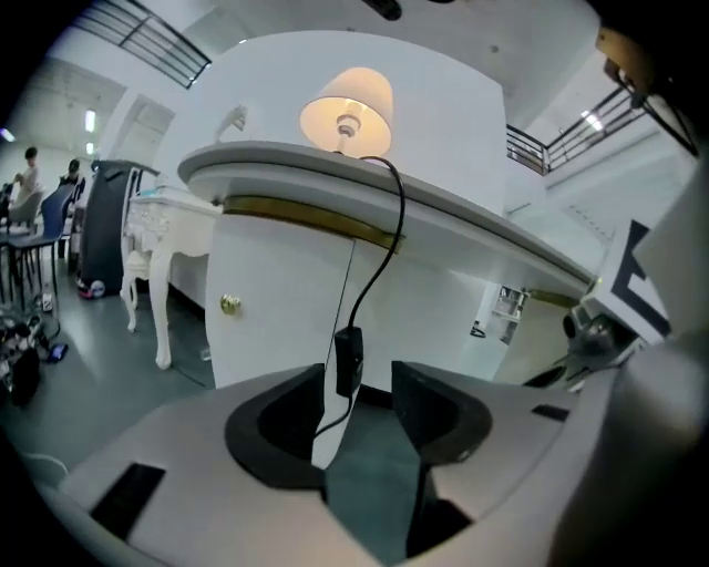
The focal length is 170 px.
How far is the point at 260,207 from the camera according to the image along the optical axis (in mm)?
185

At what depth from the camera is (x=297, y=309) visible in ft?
0.664

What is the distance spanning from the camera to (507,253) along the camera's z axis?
0.150 m

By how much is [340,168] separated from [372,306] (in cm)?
21.3

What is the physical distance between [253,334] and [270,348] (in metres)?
0.030

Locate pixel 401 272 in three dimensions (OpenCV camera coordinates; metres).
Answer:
(0.182, -0.040, 0.670)

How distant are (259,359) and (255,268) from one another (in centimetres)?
12.7

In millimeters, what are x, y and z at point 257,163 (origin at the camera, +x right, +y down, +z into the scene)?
(-91, -110, 121)

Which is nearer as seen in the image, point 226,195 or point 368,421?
point 226,195

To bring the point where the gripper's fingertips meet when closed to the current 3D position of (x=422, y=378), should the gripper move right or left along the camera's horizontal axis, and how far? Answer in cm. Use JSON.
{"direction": "right", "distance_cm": 2.5}

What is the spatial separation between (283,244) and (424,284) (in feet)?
1.965

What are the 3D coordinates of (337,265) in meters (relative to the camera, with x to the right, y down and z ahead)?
(-0.025, -0.022, 0.211)

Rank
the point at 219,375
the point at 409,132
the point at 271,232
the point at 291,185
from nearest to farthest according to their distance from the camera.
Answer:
the point at 291,185
the point at 271,232
the point at 219,375
the point at 409,132

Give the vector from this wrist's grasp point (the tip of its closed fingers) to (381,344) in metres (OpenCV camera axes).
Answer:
(0.103, 0.228, 0.615)

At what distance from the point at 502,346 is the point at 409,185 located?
3273 millimetres

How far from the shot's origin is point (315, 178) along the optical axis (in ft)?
0.433

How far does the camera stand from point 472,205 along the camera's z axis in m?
0.125

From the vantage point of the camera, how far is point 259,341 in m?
0.199

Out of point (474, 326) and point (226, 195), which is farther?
point (474, 326)

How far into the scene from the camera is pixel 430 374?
0.075 meters

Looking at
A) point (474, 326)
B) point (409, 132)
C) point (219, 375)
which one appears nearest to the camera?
point (219, 375)

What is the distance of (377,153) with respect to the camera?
0.365m

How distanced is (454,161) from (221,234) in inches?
34.68

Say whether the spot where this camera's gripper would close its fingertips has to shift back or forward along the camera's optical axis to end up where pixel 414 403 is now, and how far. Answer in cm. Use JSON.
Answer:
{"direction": "back", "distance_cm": 3.6}

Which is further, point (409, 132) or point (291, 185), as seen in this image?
point (409, 132)

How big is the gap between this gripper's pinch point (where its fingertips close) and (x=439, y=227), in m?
0.138

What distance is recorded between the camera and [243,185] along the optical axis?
0.151 m
